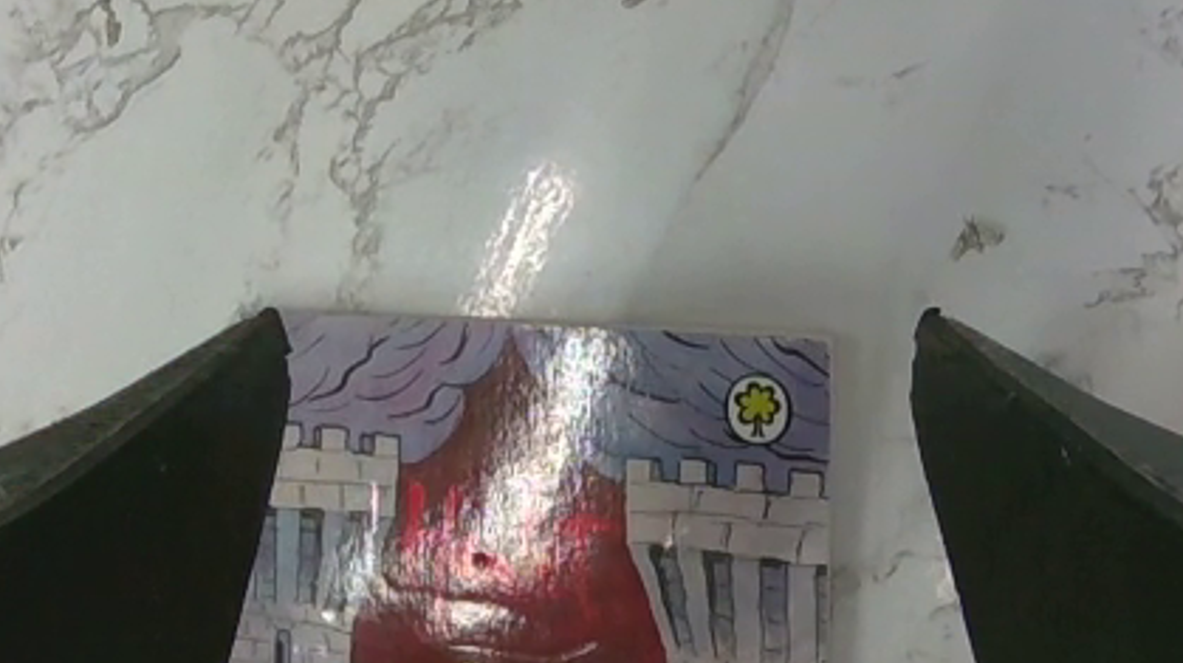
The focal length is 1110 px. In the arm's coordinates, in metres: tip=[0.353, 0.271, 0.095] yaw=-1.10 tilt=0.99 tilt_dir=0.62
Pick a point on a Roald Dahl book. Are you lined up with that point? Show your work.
Roald Dahl book: pixel (532, 644)
Going straight down, the gripper lands at: (676, 339)
Gap right in the image ≈ -0.031 m
Gap up in the image ≈ -0.061 m
Image right, in the arm's axes = (cos(yaw), sin(yaw)) = (cos(-1.10), sin(-1.10)) = (0.454, -0.891)
Image up, in the arm's axes = (-sin(yaw), cos(yaw)) = (0.891, 0.454)
Move = gap right × image right + gap up × image up = -0.031 × (0.454, -0.891) + (-0.061) × (0.891, 0.454) = (-0.068, 0.000) m
New position = tip + move = (0.353, 0.271) + (-0.068, 0.000) = (0.285, 0.271) m
Distance to move = √((-0.068)² + 0.000²) = 0.068 m
Lined up (within 0.02 m)? 0.068 ≥ 0.02, so no
